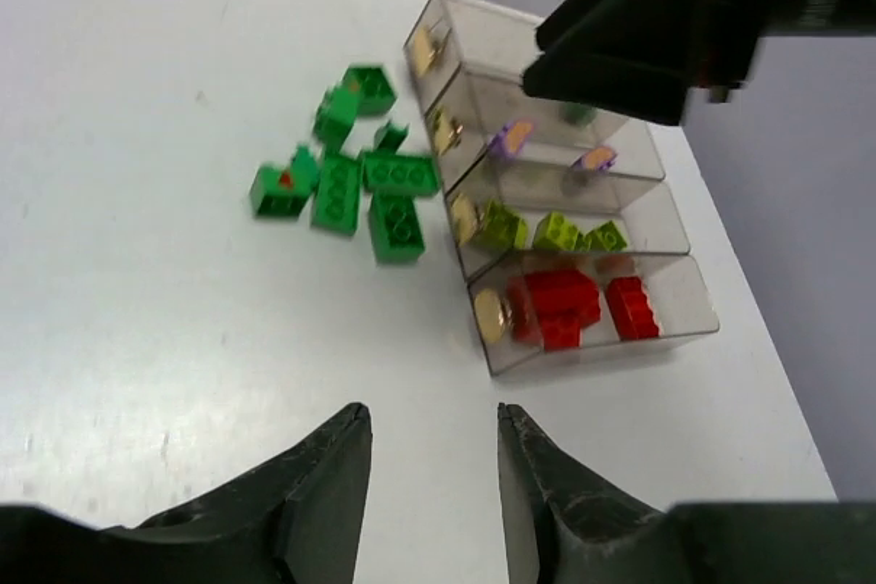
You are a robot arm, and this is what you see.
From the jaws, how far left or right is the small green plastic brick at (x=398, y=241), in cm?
left: 3.7 centimetres
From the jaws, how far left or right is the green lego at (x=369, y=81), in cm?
left: 6.4 centimetres
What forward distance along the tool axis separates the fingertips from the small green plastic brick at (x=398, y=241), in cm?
24.4 centimetres
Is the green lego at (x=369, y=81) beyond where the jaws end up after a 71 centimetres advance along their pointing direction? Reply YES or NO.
NO
